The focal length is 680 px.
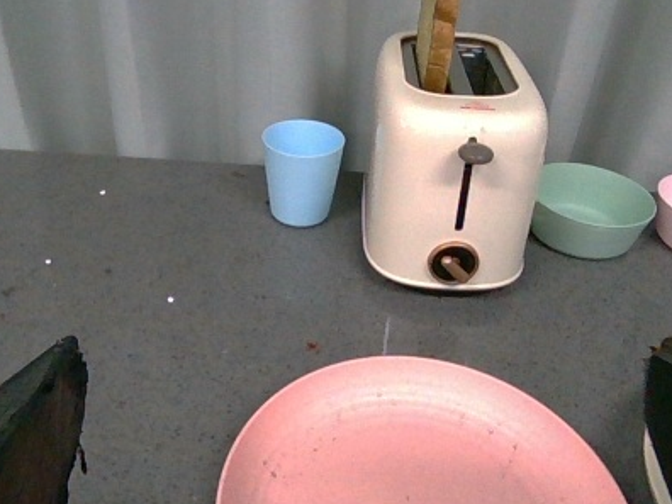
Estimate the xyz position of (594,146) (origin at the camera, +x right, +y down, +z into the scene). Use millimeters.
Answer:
(285, -117, 755)

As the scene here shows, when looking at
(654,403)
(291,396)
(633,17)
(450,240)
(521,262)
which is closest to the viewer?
(654,403)

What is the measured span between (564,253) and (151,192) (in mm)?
412

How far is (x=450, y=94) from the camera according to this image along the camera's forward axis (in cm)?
55.1

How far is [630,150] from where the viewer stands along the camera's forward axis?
730 millimetres

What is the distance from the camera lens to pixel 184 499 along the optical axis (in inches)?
15.81

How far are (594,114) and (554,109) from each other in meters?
0.058

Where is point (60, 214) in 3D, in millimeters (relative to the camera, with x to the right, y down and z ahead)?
(-270, -37, 649)

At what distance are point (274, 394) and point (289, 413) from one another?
0.037 m

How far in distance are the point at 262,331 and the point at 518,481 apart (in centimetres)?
21.2

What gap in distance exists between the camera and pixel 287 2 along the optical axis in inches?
25.61

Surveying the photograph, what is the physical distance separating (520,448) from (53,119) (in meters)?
0.613

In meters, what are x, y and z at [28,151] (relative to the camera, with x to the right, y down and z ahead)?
(-0.357, -0.116, 0.762)

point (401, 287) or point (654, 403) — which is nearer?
point (654, 403)

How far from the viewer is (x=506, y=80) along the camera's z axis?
56.0cm

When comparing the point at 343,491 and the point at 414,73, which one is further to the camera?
the point at 414,73

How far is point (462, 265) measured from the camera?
0.544 m

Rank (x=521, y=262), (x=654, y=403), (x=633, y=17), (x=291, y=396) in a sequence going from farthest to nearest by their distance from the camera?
(x=633, y=17)
(x=521, y=262)
(x=291, y=396)
(x=654, y=403)

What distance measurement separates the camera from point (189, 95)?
0.739m

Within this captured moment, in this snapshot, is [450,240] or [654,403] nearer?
[654,403]

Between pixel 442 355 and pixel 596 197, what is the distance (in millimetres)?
296

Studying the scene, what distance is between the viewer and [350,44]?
0.702 meters

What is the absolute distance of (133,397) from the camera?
463 mm
